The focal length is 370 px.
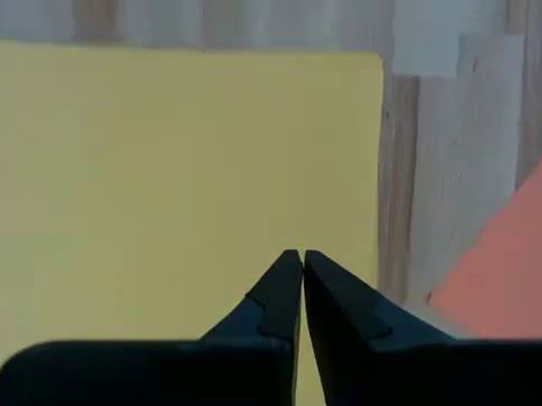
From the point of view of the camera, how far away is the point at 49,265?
0.259 meters

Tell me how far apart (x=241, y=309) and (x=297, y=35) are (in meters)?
0.237

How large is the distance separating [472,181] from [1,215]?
1.099ft

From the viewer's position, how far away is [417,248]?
0.255 metres

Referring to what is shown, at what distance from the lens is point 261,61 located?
25.7 cm

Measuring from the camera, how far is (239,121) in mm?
256

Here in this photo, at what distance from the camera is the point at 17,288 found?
259 millimetres

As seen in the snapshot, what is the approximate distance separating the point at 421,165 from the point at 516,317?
0.126 m

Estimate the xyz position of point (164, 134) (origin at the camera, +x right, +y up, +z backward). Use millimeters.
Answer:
(-75, 48, -258)

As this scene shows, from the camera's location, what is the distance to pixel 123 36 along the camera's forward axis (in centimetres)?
26.4

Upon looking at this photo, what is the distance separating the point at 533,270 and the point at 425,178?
0.326ft

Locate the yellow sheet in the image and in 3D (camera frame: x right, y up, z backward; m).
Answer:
(134, 169), at (-0.096, 0.024, -0.258)

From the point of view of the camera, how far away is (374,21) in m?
0.257

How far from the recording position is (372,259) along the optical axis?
0.831 ft

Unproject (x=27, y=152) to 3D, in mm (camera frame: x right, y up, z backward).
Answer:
(-174, 36, -260)
